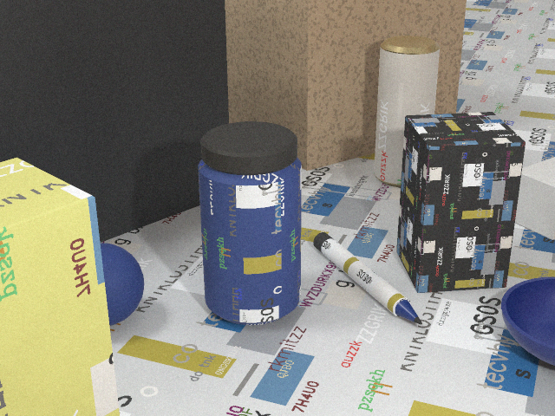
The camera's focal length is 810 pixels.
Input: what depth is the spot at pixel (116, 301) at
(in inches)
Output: 20.9
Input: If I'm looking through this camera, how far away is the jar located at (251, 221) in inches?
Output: 20.3
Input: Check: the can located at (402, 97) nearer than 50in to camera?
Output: Yep.
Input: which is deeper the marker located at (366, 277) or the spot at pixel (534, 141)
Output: spot at pixel (534, 141)
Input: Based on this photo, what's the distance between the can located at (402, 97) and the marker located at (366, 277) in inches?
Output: 8.2
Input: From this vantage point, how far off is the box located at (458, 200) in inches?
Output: 22.2
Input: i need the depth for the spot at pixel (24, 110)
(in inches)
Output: 23.0
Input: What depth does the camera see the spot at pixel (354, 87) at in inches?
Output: 31.5
